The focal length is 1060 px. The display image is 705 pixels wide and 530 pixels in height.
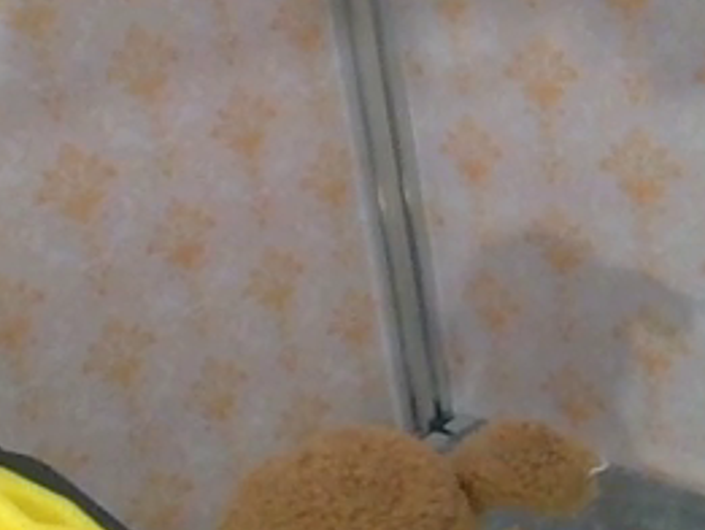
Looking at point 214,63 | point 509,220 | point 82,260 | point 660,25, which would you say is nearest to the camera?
point 660,25

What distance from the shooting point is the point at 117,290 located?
723 mm

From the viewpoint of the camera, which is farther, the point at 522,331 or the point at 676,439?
the point at 522,331

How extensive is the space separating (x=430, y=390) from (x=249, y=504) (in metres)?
0.481

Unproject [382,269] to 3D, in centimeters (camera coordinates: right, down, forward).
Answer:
(2.3, 0.3, 87.9)

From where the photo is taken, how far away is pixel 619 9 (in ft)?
2.214

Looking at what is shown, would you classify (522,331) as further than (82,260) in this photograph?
Yes

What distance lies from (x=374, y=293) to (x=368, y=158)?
117 millimetres

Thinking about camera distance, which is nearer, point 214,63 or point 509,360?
point 214,63

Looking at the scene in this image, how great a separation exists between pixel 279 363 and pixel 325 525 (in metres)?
0.407

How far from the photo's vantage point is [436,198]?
2.805ft

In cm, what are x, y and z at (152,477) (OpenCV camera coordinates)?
(-14.7, 15.5, 76.7)

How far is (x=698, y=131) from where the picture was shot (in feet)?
2.182

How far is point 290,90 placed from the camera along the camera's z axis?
79.6cm

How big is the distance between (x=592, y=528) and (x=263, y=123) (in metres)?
0.367

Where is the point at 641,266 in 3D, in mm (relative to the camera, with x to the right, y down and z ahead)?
(195, 1, 733)

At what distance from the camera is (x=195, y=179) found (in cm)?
75.2

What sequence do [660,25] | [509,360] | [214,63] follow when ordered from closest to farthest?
[660,25] → [214,63] → [509,360]

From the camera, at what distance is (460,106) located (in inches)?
31.51

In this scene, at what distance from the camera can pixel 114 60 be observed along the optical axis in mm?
693

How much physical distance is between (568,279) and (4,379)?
1.326ft

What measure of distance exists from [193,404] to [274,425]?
8.4 centimetres

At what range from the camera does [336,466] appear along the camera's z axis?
44.1 centimetres
